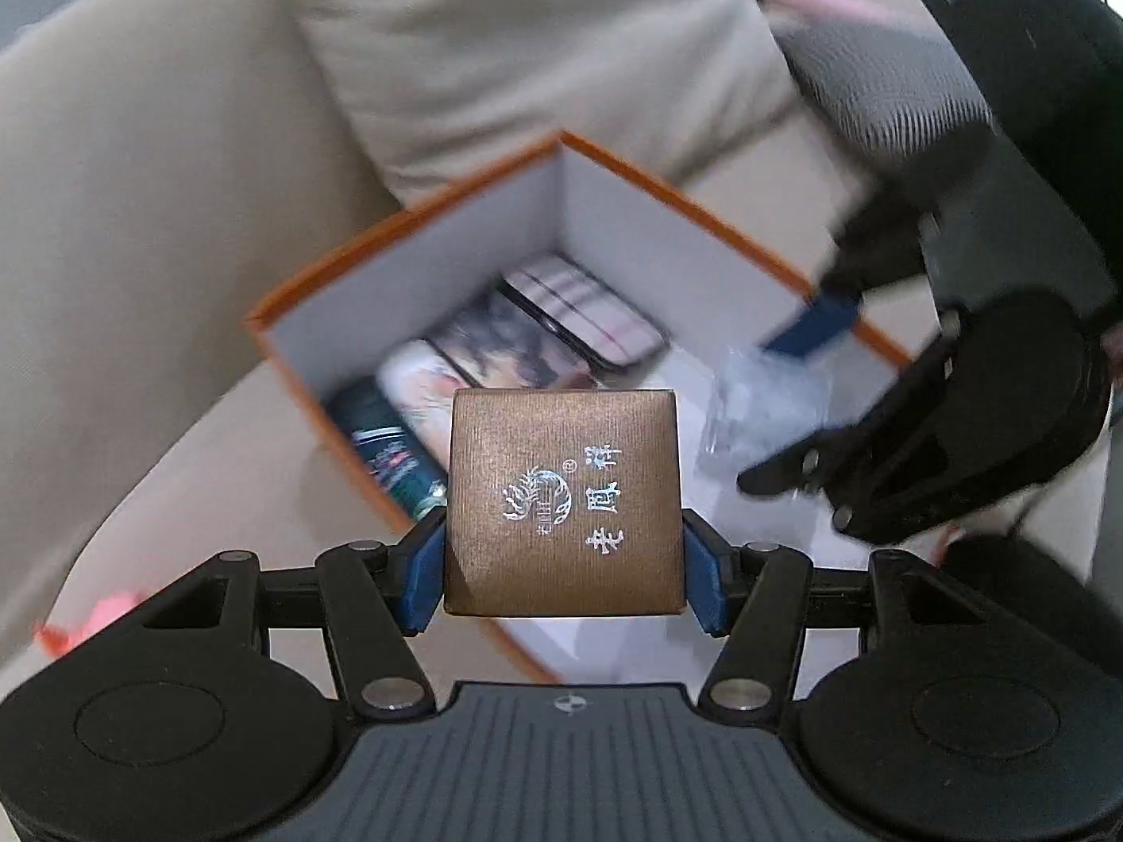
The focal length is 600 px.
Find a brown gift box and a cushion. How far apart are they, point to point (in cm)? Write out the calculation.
Brown gift box: pixel (564, 488), depth ≈ 13.5 cm
Cushion: pixel (484, 1), depth ≈ 33.8 cm
Gap across the image ≈ 27.9 cm
Depth gap = 33.8 - 13.5 = 20.3 cm
Straight-line distance = √(gap across the image² + depth gap²) = √(27.9² + 20.3²) = 34.5 cm
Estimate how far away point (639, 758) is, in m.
0.05
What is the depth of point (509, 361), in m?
0.35
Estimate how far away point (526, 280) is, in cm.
38.1
